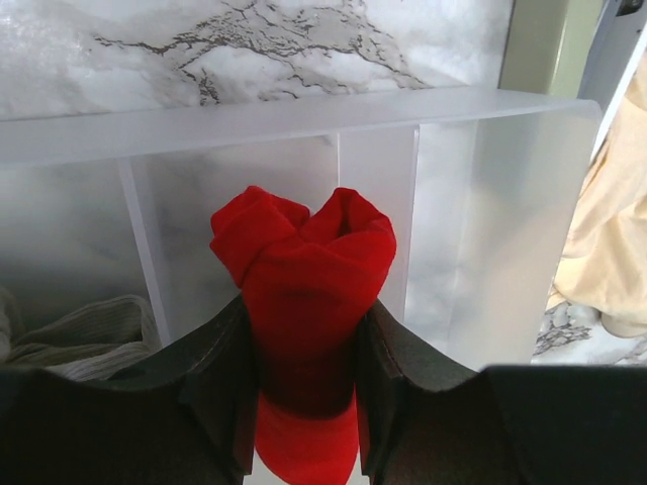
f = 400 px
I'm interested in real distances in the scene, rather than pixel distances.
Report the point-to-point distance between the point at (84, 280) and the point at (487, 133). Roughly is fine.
Approximately 178 mm.
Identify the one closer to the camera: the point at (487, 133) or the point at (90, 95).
The point at (90, 95) is closer to the camera.
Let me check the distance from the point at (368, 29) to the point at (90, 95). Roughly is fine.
approx 96 mm
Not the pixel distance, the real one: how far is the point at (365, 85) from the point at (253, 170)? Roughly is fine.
Approximately 54 mm.
